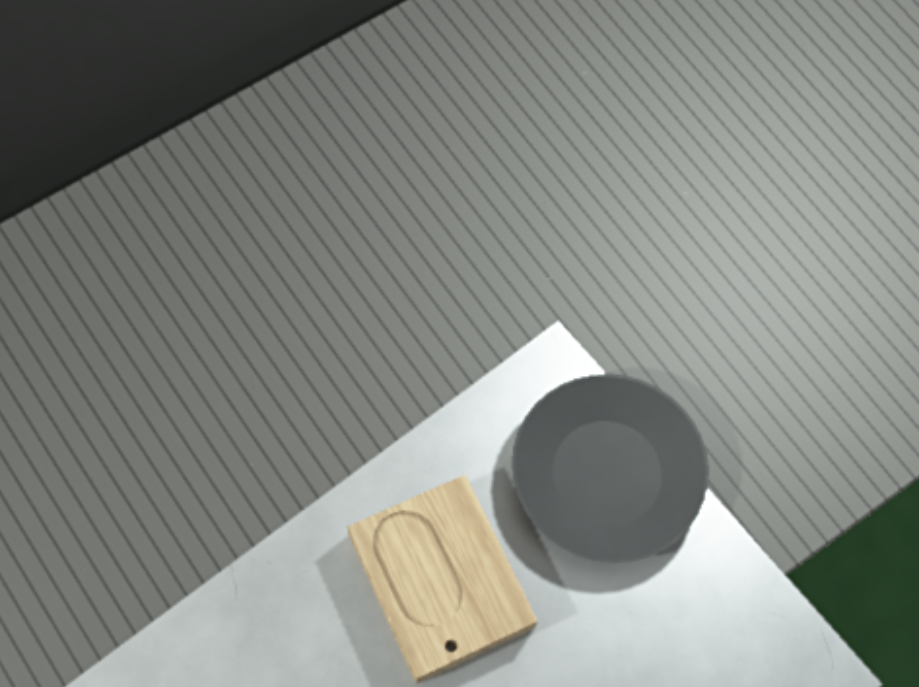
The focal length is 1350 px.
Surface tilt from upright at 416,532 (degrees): 90°
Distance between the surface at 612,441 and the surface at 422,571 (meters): 0.19 m
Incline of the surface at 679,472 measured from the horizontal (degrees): 32°
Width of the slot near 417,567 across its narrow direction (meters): 0.05 m
